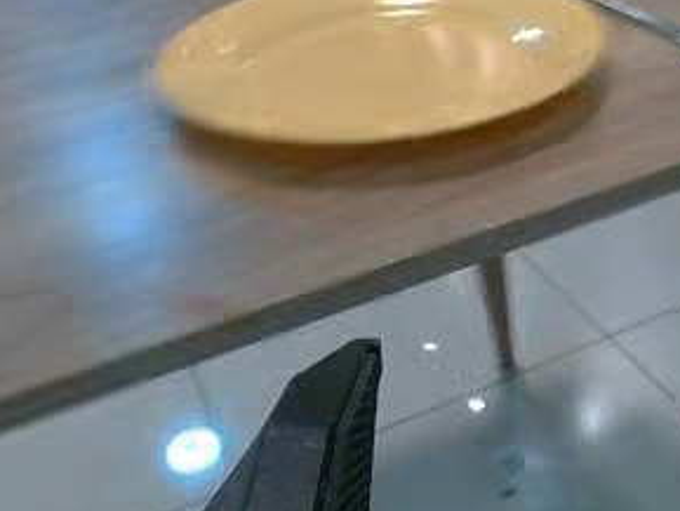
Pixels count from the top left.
Could you estimate how far pixel (627, 24) is from the camera? No need to be exact. Write numbers in words. Forty-four centimetres.
Could you estimate how far pixel (368, 170) is from the camera? No need to be exact. Write numbers in words. Thirty-six centimetres.
Could you estimate how far pixel (660, 161) is from the camera? No need to be exact. Write numbers in words. Thirty-four centimetres.
Could you estimate how far pixel (182, 118) is from the camera? No need to be exact. Write numbers in words. Forty-one centimetres.
Could you estimate how far pixel (85, 67) is from the camera? No need to be exact. Write numbers in words. Forty-seven centimetres.
Could you estimate how far pixel (509, 34) is from the camera? No need to be exact. Write numbers in words. Forty-four centimetres.
From the viewpoint of this shot, is pixel (462, 128) under 20 centimetres away? Answer yes or no. No.
If you measured straight from pixel (85, 67) to pixel (182, 118) with a ruler, what would you get? No need to be exact. Write numbers in words. Nine centimetres.
